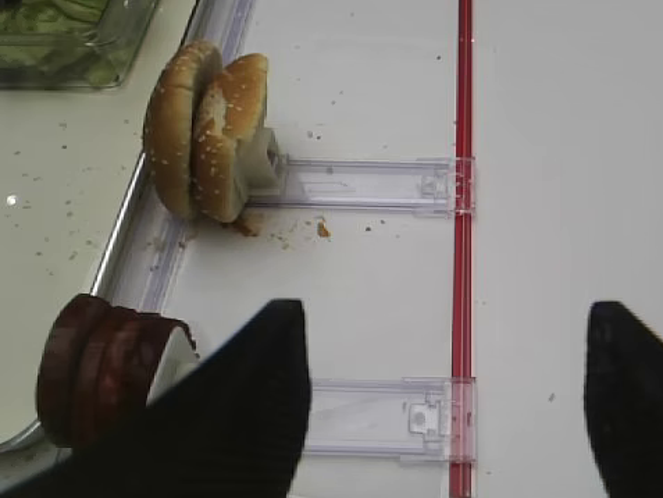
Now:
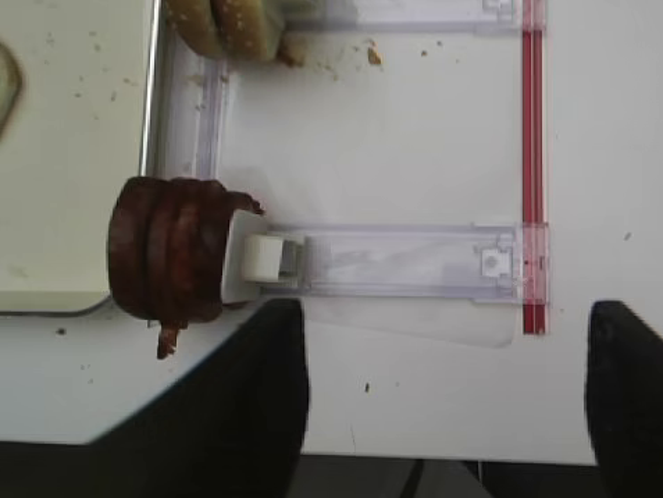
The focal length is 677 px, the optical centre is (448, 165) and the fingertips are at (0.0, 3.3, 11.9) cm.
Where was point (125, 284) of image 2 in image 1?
[50, 391]
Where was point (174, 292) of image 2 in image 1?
[96, 409]
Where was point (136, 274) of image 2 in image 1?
[64, 388]
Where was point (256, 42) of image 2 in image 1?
[223, 191]
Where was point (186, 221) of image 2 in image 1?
[126, 336]
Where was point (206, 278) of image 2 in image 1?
[132, 393]
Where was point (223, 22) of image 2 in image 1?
[197, 170]
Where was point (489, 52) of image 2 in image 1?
[426, 230]
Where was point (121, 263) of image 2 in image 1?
[51, 369]
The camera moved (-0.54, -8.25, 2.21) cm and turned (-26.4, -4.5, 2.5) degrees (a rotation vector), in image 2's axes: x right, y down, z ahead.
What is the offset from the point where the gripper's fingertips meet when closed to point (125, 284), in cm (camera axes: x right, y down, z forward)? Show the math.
Same point in image 1: (50, 391)
Lens distortion: small
Corrected for the turn = (50, 391) rotated by (26.4, 4.5, -2.5) degrees = (138, 83)
Parallax in y = 83 − 284 = -201 px
Pixels from centre = 83 − 165 = -82 px
Depth = (focal length × move down − pixels from centre × move ahead) ÷ parallax = (677 × (-8.25) − (-82) × 2.21) ÷ (-201) = (-5585.25 − (-181.22)) ÷ (-201) = -5404.03 ÷ (-201) = 26.9 cm
Right of the camera = (x − centre x) × depth ÷ focal length = (125 − 448) × 26.9 ÷ 677 = -12.8 cm
Down from the camera = (y − centre y) × depth ÷ focal length = (284 − 165) × 26.9 ÷ 677 = 4.7 cm
From the fingertips = (right, down, depth) − fingertips = (-12.8, 4.7, 26.9) − (0.0, 3.3, 11.9) = (-12.8, 1.4, 15.0) cm
Is that point where the fingertips would close? no
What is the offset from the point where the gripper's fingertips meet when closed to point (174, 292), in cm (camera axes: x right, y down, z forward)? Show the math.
Same point in image 1: (96, 409)
Lens distortion: small
Corrected for the turn = (96, 409) rotated by (26.4, 4.5, -2.5) degrees = (182, 97)
Parallax in y = 97 − 292 = -195 px
Pixels from centre = 97 − 165 = -68 px
Depth = (focal length × move down − pixels from centre × move ahead) ÷ parallax = (677 × (-8.25) − (-68) × 2.21) ÷ (-195) = (-5585.25 − (-150.28)) ÷ (-195) = -5434.97 ÷ (-195) = 27.9 cm
Right of the camera = (x − centre x) × depth ÷ focal length = (174 − 448) × 27.9 ÷ 677 = -11.3 cm
Down from the camera = (y − centre y) × depth ÷ focal length = (292 − 165) × 27.9 ÷ 677 = 5.2 cm
From the fingertips = (right, down, depth) − fingertips = (-11.3, 5.2, 27.9) − (0.0, 3.3, 11.9) = (-11.3, 1.9, 16.0) cm
Is that point where the fingertips would close? no
